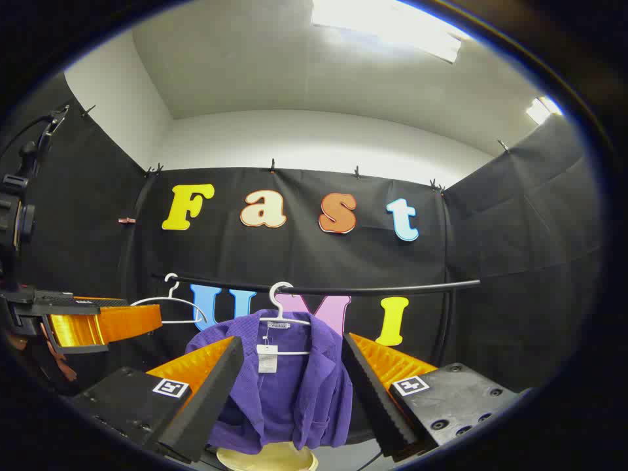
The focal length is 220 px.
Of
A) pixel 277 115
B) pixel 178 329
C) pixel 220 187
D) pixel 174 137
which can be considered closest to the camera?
pixel 178 329

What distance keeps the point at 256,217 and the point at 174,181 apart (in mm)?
572

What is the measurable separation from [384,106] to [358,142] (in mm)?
689

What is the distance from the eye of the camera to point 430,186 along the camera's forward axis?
1.291 metres

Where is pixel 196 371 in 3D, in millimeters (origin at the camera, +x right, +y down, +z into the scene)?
(-60, 84, 76)

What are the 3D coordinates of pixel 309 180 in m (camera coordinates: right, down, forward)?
(-0.018, -0.340, 1.098)

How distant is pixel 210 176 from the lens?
3.299 ft

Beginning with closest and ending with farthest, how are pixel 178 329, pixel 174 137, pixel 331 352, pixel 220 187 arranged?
pixel 331 352 → pixel 178 329 → pixel 220 187 → pixel 174 137

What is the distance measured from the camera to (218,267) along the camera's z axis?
0.844 meters

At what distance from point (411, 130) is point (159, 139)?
8.969 ft

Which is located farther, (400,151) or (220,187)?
(400,151)

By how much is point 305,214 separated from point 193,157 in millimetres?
1231

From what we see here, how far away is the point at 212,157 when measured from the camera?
4.840 feet

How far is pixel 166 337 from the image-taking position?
2.297ft

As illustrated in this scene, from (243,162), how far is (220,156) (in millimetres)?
217

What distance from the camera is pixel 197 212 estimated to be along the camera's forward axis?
0.917m

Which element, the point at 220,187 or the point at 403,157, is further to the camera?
the point at 403,157

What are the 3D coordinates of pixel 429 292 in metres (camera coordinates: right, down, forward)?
(0.218, 0.115, 0.334)

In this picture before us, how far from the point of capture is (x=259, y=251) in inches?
35.67

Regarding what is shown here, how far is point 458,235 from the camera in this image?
3.427 ft

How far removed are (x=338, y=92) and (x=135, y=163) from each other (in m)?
1.897

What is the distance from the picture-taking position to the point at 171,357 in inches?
26.34

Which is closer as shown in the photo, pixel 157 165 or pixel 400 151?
pixel 157 165
